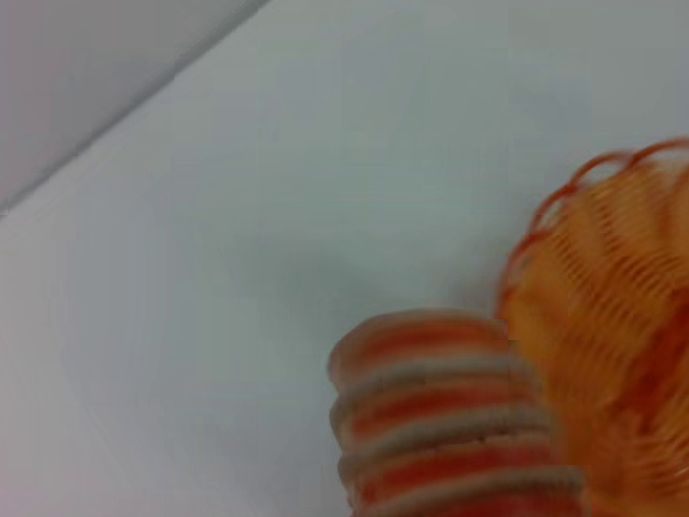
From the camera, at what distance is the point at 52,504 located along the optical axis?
30.3 cm

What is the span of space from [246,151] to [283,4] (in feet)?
0.414

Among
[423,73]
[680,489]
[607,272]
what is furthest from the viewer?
[423,73]

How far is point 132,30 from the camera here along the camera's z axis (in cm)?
40.6

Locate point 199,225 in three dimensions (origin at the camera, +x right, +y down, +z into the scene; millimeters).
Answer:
(-71, -16, 388)

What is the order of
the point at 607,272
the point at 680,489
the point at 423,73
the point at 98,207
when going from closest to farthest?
the point at 680,489 → the point at 607,272 → the point at 98,207 → the point at 423,73

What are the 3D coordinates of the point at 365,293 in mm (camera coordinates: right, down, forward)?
(10, 16, 363)

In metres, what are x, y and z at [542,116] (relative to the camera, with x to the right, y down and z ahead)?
(0.106, -0.076, 0.433)

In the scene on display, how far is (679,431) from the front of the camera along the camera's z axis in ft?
0.996

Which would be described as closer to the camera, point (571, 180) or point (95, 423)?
point (95, 423)

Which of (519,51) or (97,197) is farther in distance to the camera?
(519,51)

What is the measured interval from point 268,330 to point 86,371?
0.261 feet

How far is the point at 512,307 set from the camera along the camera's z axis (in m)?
0.310

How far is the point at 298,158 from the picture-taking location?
16.38 inches

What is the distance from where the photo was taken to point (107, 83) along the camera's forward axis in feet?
1.351

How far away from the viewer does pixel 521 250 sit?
1.076 ft

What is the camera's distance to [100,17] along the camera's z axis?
1.263ft

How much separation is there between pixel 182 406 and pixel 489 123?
0.223 m

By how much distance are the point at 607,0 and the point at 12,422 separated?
1.341 ft

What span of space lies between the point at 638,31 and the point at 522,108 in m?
0.099

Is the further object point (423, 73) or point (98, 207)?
point (423, 73)

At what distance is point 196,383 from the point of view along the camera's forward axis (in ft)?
1.097

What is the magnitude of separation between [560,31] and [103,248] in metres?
0.291
